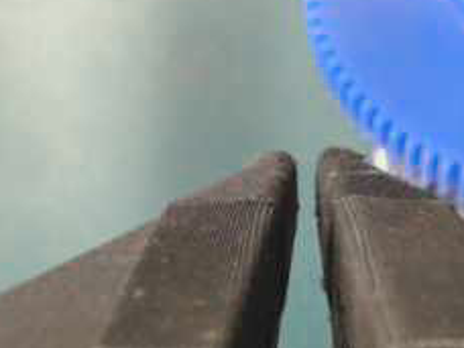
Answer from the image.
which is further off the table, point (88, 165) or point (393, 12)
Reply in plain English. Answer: It's point (393, 12).
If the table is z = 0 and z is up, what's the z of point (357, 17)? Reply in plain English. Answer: Its height is 5.2 cm.
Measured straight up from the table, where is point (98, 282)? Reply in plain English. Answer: It's 22.8 cm up.
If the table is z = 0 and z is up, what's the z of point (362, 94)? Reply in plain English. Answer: It's 5.1 cm up.
